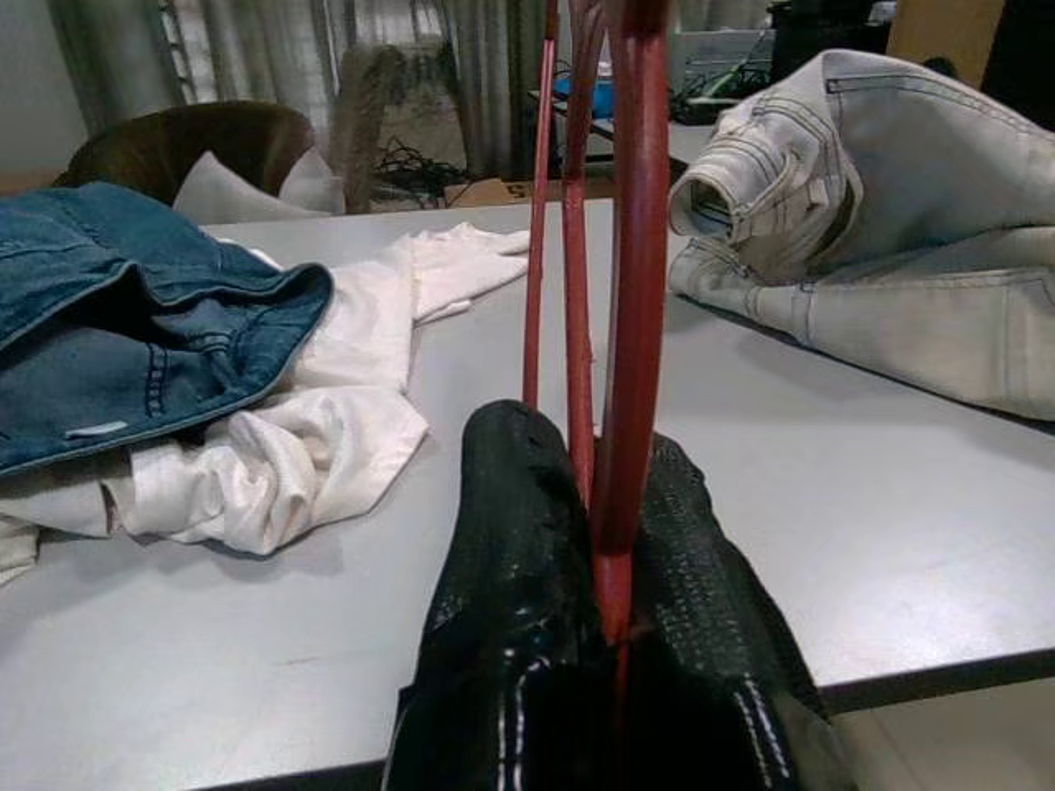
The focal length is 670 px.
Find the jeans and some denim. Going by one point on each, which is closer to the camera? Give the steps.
Jeans: pixel (866, 206), depth: about 44.7 cm
Denim: pixel (144, 328), depth: about 36.0 cm
Comparison: 36.0 < 44.7
Closer: denim
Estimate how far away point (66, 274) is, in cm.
33.5
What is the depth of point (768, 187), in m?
0.38
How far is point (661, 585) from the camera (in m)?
0.06
